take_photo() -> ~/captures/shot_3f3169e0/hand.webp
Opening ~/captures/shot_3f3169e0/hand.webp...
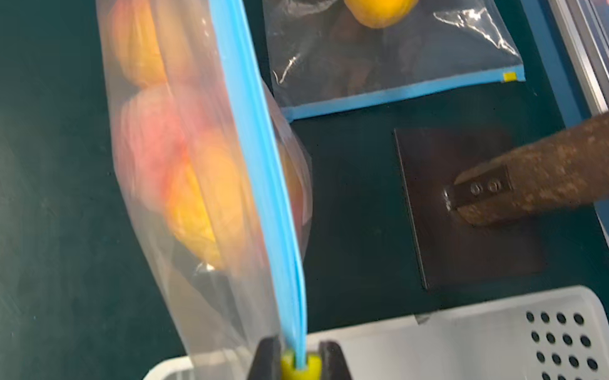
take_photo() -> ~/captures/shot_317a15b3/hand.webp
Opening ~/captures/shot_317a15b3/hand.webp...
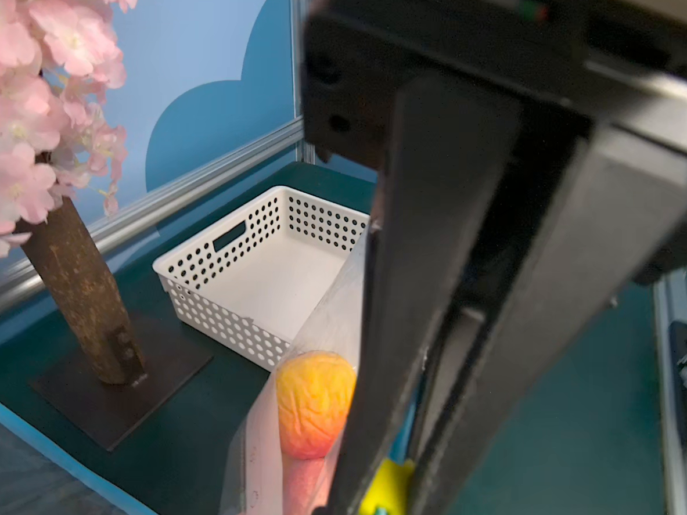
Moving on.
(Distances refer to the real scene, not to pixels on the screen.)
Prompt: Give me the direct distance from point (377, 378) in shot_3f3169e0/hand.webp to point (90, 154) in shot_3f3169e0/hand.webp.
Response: 28.7 centimetres

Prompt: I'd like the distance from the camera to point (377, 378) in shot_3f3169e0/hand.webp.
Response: 36.6 centimetres

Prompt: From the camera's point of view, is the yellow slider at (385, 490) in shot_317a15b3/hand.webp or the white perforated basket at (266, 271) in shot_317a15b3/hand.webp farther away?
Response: the white perforated basket

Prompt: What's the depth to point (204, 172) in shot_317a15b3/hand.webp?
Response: 65.0 centimetres

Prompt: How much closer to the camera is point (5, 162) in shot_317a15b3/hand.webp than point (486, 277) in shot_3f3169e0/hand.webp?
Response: 20.1 centimetres

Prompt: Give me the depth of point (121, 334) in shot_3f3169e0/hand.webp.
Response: 31.2 centimetres

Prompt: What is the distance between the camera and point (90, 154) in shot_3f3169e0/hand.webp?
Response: 32.8 centimetres

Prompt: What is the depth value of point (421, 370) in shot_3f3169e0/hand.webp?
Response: 38.0 centimetres

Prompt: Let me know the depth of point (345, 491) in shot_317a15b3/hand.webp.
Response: 7.9 centimetres

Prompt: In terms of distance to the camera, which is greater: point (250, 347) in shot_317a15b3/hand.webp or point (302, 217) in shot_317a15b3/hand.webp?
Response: point (302, 217) in shot_317a15b3/hand.webp

